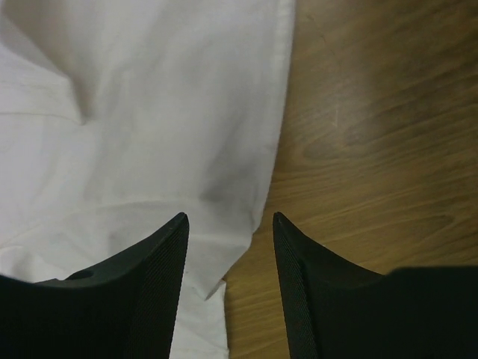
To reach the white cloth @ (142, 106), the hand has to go left.
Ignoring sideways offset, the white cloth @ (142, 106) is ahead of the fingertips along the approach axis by 0.05 meters.
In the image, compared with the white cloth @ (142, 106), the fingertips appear lower.
